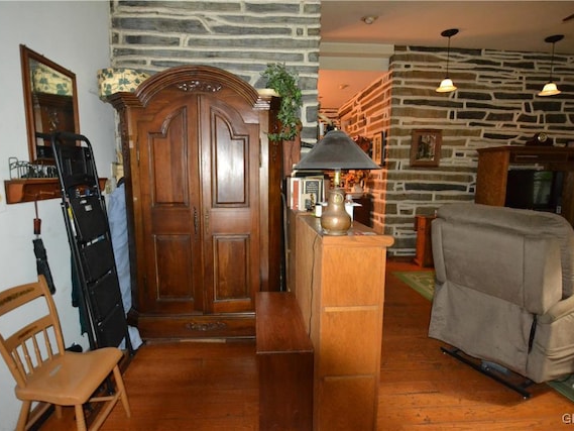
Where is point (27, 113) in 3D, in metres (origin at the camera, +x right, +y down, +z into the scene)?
(-1.43, -0.56, 1.71)

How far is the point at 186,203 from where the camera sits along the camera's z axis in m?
2.46

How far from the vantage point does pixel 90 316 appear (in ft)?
6.06

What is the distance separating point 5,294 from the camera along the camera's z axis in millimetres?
1408

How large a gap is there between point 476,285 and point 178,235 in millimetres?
2192

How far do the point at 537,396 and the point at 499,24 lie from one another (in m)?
3.98

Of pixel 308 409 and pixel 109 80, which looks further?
pixel 109 80

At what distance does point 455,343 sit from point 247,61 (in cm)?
285

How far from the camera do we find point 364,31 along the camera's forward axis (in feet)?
13.4

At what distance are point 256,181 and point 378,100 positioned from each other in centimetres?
356

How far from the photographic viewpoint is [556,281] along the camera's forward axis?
6.20 ft

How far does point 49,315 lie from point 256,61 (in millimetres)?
2457

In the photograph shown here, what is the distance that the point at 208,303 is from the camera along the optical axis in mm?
2537

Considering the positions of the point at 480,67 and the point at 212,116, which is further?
the point at 480,67

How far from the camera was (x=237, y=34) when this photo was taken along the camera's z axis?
2.80m

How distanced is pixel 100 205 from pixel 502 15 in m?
4.53

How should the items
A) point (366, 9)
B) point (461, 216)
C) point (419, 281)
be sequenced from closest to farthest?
point (461, 216), point (366, 9), point (419, 281)

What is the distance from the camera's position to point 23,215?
1.69 metres

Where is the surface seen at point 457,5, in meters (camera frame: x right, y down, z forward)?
(1.78, -2.20, 3.41)

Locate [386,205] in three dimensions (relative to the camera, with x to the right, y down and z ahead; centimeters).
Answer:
(151, -16, 492)

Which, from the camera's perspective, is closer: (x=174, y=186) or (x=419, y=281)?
(x=174, y=186)

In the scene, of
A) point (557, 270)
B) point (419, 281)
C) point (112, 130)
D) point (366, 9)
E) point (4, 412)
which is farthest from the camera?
point (419, 281)

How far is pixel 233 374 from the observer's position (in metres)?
2.20
